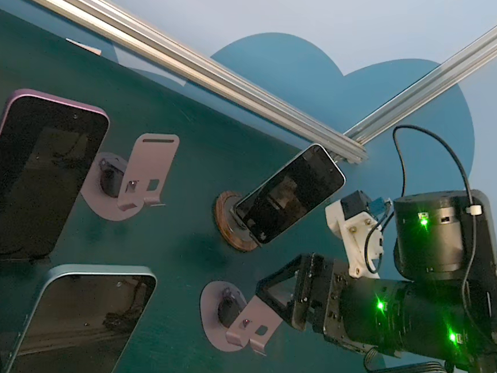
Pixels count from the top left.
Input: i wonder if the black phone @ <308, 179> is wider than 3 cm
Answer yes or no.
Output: Yes.
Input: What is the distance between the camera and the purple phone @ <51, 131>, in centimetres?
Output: 27
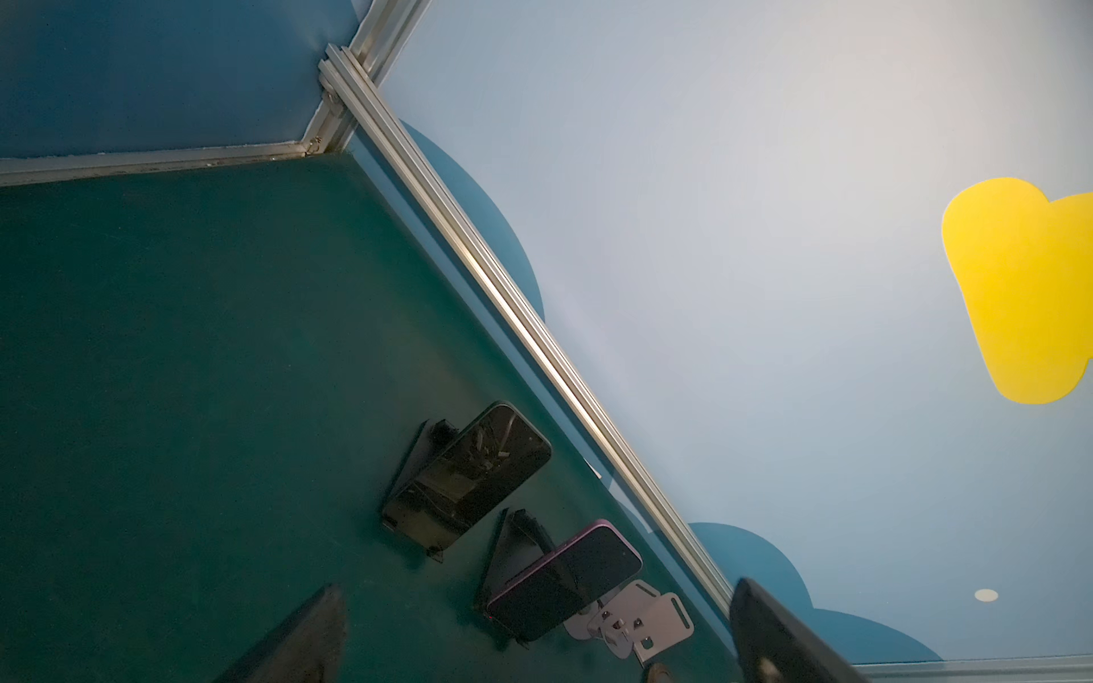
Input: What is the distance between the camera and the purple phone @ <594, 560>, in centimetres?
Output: 35
